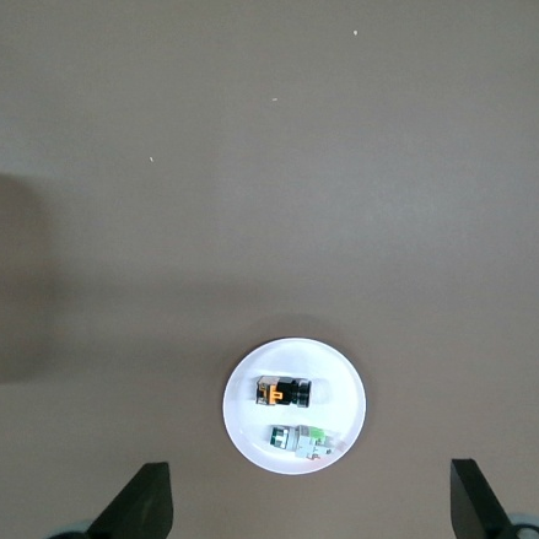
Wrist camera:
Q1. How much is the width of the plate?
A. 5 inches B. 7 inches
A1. B

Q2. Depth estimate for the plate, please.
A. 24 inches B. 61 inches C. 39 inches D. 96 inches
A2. A

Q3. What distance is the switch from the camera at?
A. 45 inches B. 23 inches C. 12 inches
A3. B

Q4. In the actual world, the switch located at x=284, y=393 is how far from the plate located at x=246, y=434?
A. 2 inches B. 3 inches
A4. B

